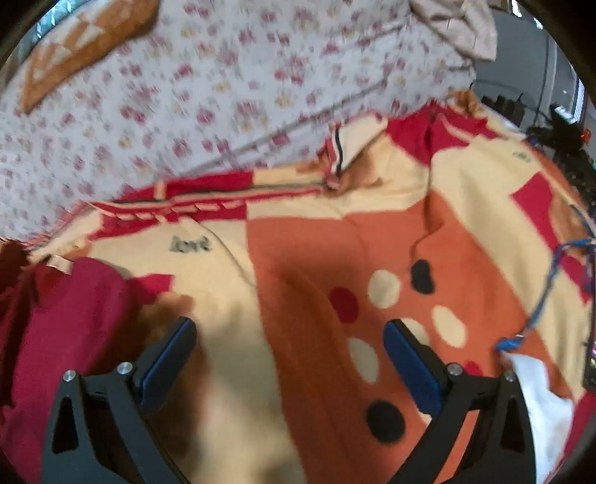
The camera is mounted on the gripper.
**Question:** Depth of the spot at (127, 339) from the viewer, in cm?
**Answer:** Looks like 13.9 cm.

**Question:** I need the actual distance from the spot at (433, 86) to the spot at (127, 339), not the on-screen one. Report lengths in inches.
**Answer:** About 22.9 in apart.

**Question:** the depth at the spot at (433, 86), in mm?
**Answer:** 281 mm.

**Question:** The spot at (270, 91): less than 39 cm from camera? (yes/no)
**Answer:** yes

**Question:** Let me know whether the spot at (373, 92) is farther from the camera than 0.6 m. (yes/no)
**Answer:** no

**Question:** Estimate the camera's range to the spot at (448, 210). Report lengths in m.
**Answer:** Maybe 0.184 m.

